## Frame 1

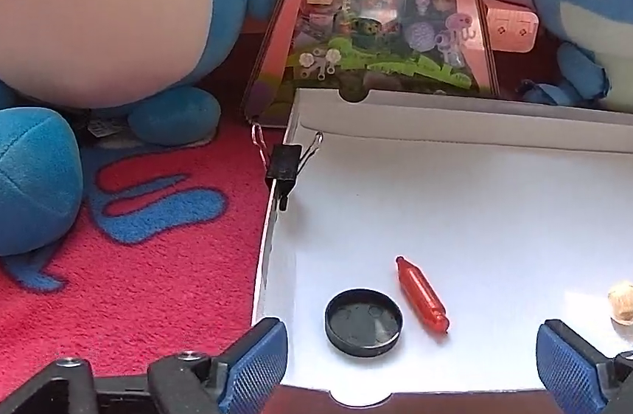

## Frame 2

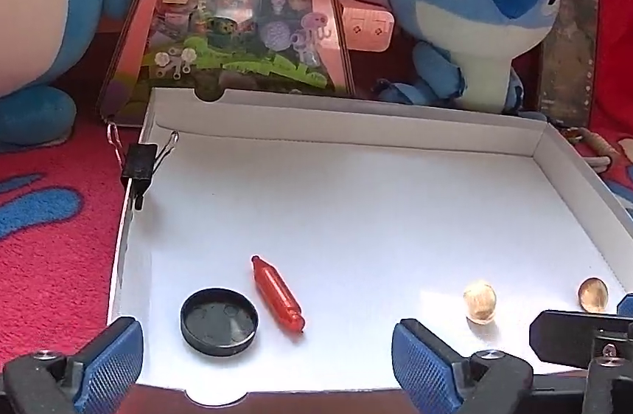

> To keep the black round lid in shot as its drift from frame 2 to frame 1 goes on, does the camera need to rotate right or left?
right
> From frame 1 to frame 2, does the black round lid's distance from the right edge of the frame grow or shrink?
grow
